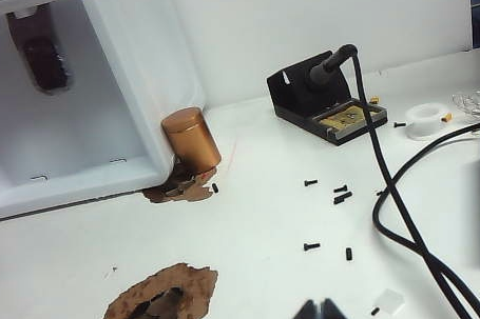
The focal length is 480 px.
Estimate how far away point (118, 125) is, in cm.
55.3
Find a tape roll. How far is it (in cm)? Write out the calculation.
Pixel: (424, 118)
Opposite edges: (407, 124), (444, 115)
Apparent span = √((444 - 407)² + (124 - 115)²) = 38 px
Actual span ≈ 3.8 cm
Distance from the camera = focal length · actual span / apparent span = 480 · 3.8 / 38 = 48.0 cm
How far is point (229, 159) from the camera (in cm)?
57.5
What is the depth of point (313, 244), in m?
0.390
